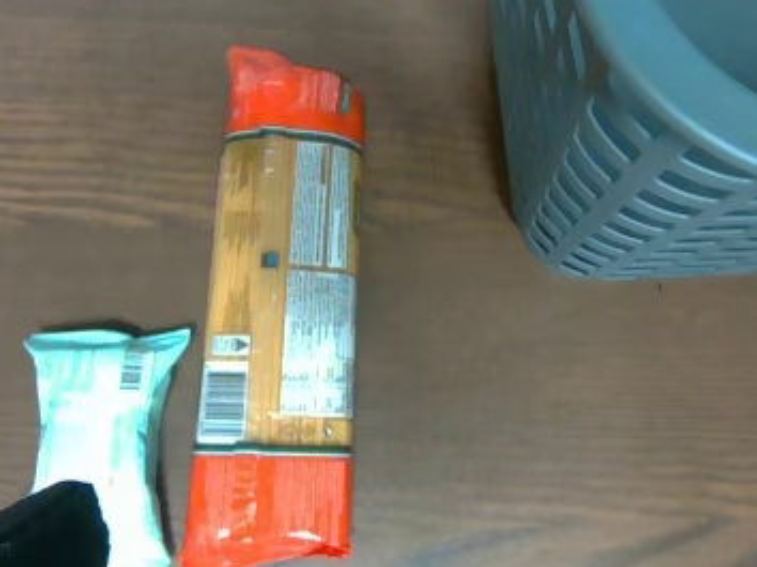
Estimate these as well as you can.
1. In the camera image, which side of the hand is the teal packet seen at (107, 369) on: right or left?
left
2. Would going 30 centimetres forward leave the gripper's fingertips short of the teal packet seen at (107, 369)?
No
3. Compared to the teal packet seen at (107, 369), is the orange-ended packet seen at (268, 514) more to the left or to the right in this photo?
right
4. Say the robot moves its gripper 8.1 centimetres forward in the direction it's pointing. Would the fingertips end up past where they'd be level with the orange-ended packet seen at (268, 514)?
No
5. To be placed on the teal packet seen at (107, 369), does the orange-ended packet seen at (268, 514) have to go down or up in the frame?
up
